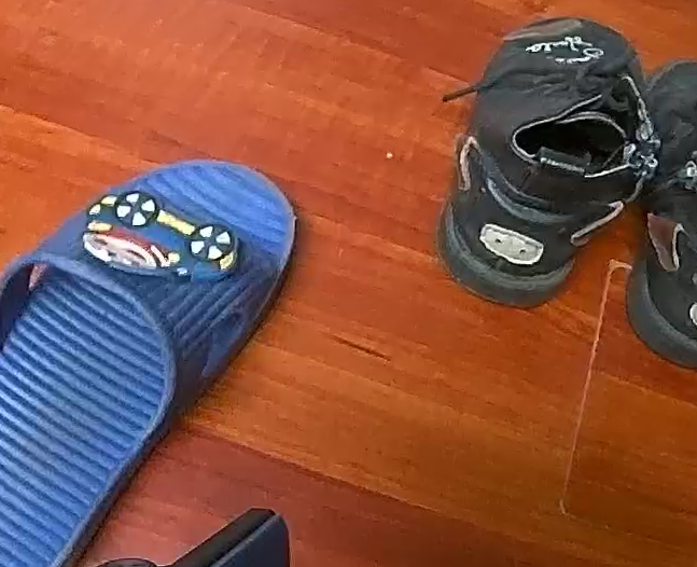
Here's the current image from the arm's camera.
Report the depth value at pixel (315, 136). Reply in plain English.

The camera is 361 mm from pixel (315, 136).

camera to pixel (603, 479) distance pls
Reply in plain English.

I'd say 301 mm.

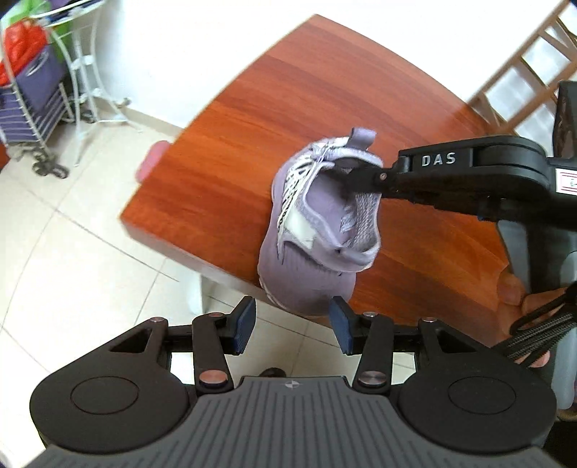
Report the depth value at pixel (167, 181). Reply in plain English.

The camera is 241 mm from pixel (167, 181).

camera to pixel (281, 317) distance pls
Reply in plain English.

I'd say 998 mm.

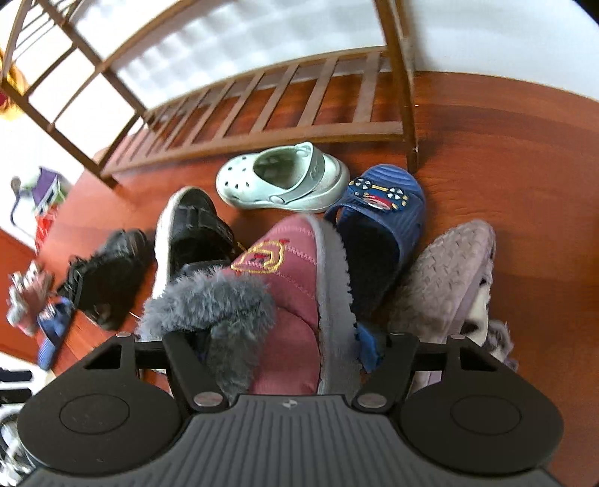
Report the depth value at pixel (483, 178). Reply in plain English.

The camera is 220 mm from pixel (483, 178).

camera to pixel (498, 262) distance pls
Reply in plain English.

I'd say 186 mm.

